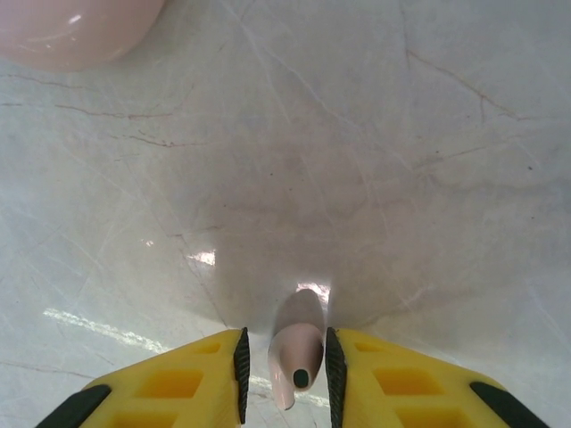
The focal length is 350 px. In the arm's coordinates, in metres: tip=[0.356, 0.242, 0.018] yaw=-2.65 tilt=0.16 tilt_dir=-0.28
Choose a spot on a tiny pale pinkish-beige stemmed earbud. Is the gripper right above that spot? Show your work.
Tiny pale pinkish-beige stemmed earbud: at (299, 358)
Where the gripper would land: (286, 347)
Gap right in the image ≈ 0.004 m
Gap up in the image ≈ 0.001 m
Image right, in the arm's axes = (cos(yaw), sin(yaw)) = (cos(-2.65), sin(-2.65)) = (-0.882, -0.472)
Image up, in the arm's axes = (-sin(yaw), cos(yaw)) = (0.472, -0.882)
Move = gap right × image right + gap up × image up = 0.004 × (-0.882, -0.472) + 0.001 × (0.472, -0.882) = (-0.003, -0.003) m
Target = tip + move = (0.356, 0.242) + (-0.003, -0.003) = (0.353, 0.239) m
Length of the move = √((-0.003)² + (-0.003)²) = 0.004 m
Lined up (within 0.02 m)? 0.004 < 0.02, so yes
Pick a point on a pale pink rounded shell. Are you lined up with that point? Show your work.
Pale pink rounded shell: at (72, 27)
Where the gripper would land: (286, 347)
Gap right in the image ≈ -0.033 m
Gap up in the image ≈ 0.074 m
Image right, in the arm's axes = (cos(yaw), sin(yaw)) = (cos(-2.65), sin(-2.65)) = (-0.882, -0.472)
Image up, in the arm's axes = (-sin(yaw), cos(yaw)) = (0.472, -0.882)
Move = gap right × image right + gap up × image up = -0.033 × (-0.882, -0.472) + 0.074 × (0.472, -0.882) = (0.064, -0.050) m
Target = tip + move = (0.356, 0.242) + (0.064, -0.050) = (0.420, 0.192) m
Length of the move = √(0.064² + (-0.050)²) = 0.081 m
Lined up (within 0.02 m)? 0.081 ≥ 0.02, so no
